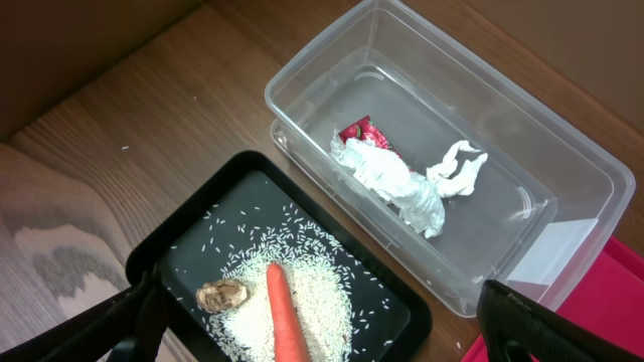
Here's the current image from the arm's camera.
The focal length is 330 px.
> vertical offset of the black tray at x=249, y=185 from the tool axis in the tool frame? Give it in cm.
down 10.4 centimeters
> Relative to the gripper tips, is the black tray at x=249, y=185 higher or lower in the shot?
higher
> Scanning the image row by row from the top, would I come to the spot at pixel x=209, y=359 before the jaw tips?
no
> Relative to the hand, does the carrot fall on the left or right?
left
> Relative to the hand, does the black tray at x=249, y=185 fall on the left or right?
left
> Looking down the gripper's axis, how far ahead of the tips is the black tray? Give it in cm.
27.8 centimeters
